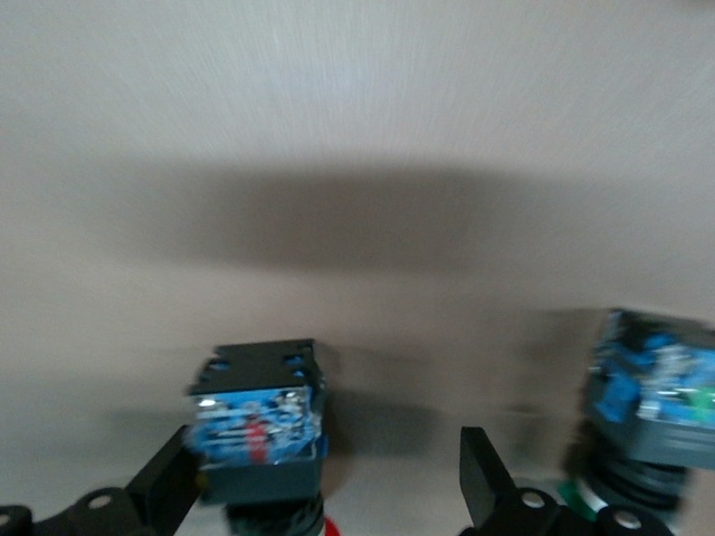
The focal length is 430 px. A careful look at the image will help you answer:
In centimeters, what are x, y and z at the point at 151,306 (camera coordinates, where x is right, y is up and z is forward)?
(-7.2, -1.2, 14.8)

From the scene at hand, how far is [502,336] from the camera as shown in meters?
0.16

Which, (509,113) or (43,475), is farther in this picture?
(43,475)

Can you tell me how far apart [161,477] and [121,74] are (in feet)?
0.38

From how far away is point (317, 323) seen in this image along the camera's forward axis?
0.15 metres

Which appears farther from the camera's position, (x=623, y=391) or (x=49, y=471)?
(x=49, y=471)

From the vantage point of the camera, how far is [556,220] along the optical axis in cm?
14.5

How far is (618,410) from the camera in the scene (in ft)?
0.43

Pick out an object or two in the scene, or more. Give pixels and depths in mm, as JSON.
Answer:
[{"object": "red button", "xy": [259, 430], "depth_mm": 122}]

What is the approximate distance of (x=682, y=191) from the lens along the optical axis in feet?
0.47

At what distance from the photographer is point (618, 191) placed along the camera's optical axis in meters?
0.14

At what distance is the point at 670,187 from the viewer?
143 millimetres

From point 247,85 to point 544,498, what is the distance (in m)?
0.14

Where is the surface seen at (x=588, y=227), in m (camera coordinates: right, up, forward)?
(0.077, 0.015, 0.146)

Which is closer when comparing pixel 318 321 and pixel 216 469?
pixel 216 469

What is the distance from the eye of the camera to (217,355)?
14.5cm

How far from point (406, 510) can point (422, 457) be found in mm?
29
